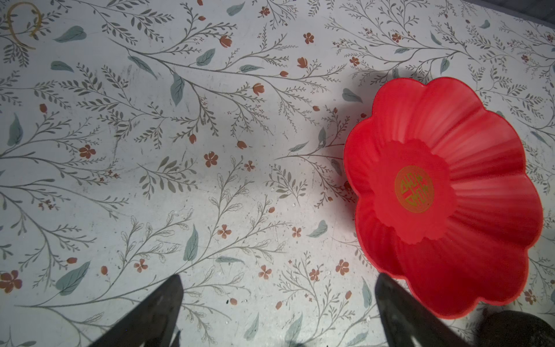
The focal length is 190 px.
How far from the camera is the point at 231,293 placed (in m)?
0.209

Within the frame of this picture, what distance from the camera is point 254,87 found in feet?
0.832

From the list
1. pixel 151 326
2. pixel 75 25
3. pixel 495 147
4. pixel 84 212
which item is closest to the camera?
pixel 151 326

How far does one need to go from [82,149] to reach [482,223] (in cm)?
48.4

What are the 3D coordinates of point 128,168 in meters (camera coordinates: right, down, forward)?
(-0.163, -0.006, 0.213)

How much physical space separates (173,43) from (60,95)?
0.134m

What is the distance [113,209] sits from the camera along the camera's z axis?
204 millimetres

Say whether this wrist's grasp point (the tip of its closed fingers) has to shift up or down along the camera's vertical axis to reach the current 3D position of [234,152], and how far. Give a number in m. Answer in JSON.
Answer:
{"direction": "up", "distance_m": 0.074}

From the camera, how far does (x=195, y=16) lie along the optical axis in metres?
0.257

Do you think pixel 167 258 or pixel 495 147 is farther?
pixel 495 147

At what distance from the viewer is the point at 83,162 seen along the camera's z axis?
0.679 ft

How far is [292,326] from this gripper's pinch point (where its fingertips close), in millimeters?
161

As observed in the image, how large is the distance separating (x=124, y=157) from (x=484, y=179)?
0.449 m

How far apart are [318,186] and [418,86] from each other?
6.51 inches

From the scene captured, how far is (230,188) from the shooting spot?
0.228 meters

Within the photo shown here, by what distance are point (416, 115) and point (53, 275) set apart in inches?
17.36

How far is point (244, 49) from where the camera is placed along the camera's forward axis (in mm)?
260

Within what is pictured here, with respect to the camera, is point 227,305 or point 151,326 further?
point 227,305

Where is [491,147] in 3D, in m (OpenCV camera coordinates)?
(0.285, -0.033, 0.260)

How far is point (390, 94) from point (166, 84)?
269 millimetres

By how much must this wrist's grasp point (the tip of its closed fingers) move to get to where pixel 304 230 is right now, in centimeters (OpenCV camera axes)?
(3.2, 1.3, 13.9)

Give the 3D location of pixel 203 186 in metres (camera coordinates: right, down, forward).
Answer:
(-0.085, 0.014, 0.223)

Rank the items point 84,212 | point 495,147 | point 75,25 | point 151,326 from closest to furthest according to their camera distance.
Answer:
point 151,326 < point 84,212 < point 75,25 < point 495,147

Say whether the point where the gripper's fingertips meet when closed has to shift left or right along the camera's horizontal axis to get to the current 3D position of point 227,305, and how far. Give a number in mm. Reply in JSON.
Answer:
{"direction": "left", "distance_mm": 52}

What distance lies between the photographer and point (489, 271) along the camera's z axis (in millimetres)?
226

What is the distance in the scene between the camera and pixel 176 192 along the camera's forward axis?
217 millimetres

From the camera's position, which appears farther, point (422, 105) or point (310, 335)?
point (422, 105)
